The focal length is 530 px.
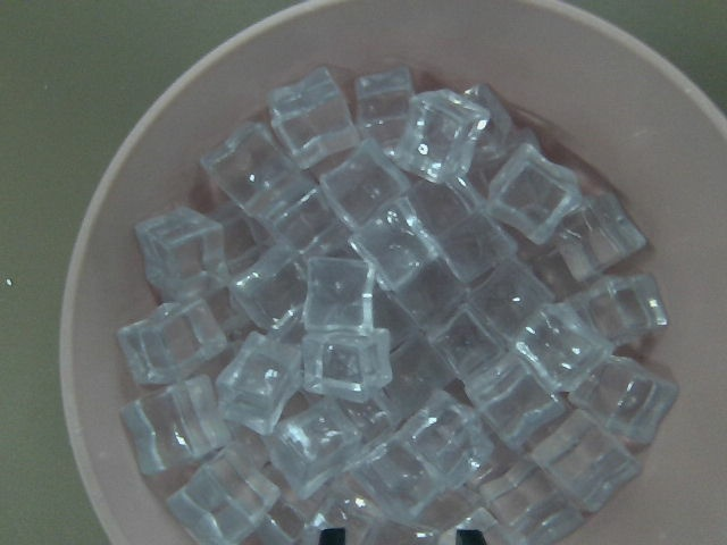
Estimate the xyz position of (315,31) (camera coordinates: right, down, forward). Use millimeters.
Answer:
(-15, -74, 160)

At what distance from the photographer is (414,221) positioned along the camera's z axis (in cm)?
17.8

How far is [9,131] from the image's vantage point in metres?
0.27

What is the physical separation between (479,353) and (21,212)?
233mm

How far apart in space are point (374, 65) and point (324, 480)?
0.452 feet

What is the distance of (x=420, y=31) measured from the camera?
0.17m

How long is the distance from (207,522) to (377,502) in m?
0.05

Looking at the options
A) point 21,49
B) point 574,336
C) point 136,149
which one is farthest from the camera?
point 21,49

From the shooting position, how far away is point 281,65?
16.7cm

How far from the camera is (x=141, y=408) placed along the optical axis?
15.9cm

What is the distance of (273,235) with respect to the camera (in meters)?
0.18

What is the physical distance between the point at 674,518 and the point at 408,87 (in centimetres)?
16.1

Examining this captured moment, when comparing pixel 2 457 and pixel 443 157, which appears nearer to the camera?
pixel 443 157

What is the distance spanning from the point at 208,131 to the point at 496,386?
0.419 ft

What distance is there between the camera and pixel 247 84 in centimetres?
16.7

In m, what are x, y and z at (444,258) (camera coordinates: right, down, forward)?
(0.027, -0.006, 0.179)

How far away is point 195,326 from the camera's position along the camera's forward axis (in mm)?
170

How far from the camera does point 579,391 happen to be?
175 millimetres

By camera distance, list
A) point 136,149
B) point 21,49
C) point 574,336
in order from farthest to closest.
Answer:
point 21,49 → point 574,336 → point 136,149

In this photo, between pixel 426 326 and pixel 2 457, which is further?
pixel 2 457

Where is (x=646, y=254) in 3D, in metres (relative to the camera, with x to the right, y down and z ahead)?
(0.096, -0.007, 0.180)

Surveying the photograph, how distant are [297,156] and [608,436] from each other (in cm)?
13.7
